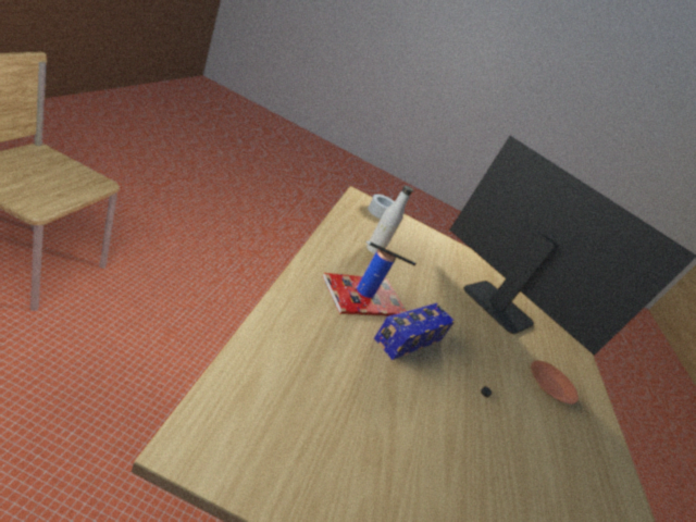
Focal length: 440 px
Going straight from the can seen at column 375, row 274 to the book seen at column 359, row 303 covers nine centimetres.
Going straight from pixel column 552, row 325 to the bottle seen at column 390, row 221 covers sixty-nine centimetres.
Going straight from the monitor seen at column 562, row 249 to pixel column 569, row 277 covers eight centimetres.
